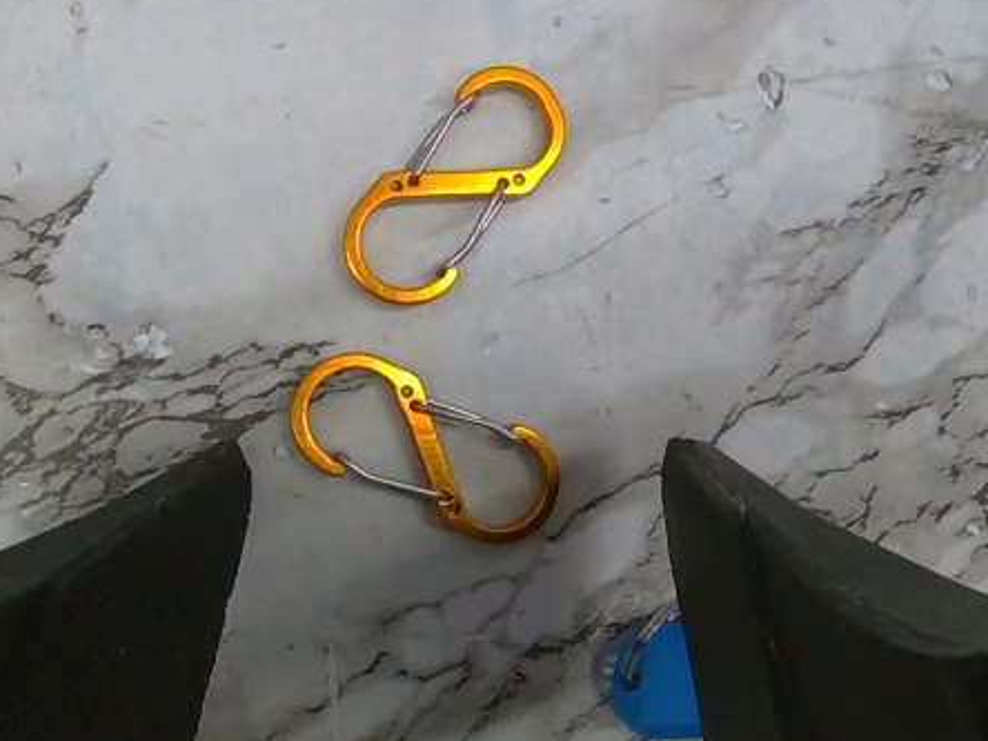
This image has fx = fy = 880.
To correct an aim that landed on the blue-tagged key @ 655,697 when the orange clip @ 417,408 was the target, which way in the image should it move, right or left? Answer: Left.
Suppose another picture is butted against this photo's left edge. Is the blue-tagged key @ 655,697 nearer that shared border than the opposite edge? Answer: No.
